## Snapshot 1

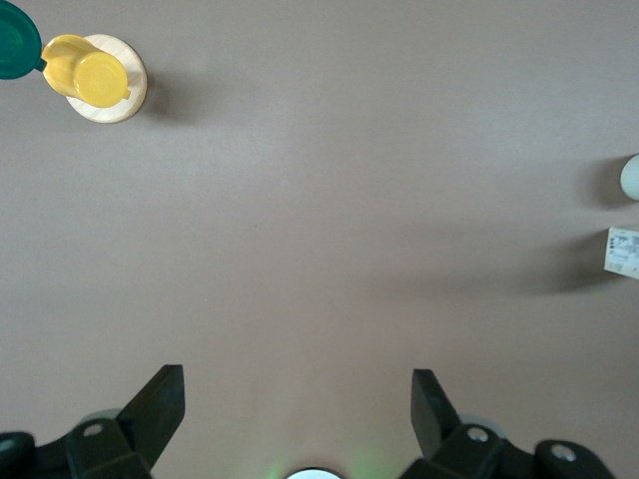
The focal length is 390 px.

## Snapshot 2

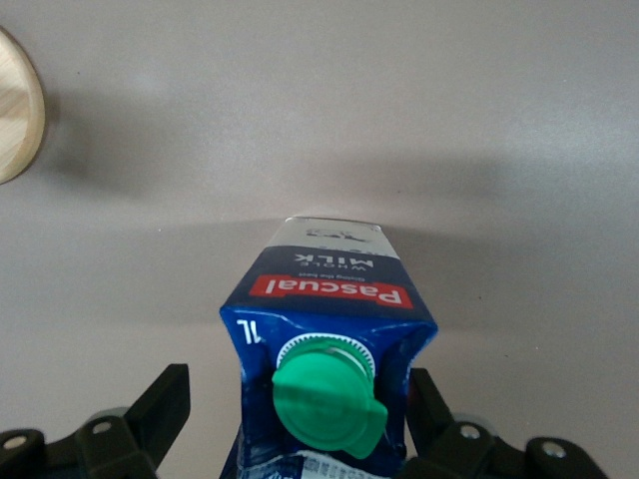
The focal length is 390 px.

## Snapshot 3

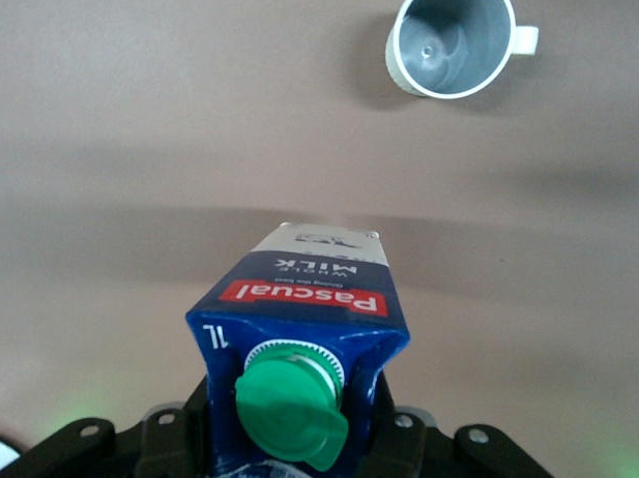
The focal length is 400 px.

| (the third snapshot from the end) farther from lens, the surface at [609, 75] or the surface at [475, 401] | surface at [475, 401] |
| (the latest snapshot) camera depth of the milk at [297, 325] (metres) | 0.107 |
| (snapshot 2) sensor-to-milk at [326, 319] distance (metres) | 0.122 |
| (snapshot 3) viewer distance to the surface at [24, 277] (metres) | 0.472 |
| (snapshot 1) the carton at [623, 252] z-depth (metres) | 0.595 |
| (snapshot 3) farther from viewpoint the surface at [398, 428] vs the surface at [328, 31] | surface at [328, 31] |
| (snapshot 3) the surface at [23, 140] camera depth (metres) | 0.419 |
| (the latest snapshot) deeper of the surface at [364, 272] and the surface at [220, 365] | surface at [364, 272] |
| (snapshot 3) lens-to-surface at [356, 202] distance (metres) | 0.421 |
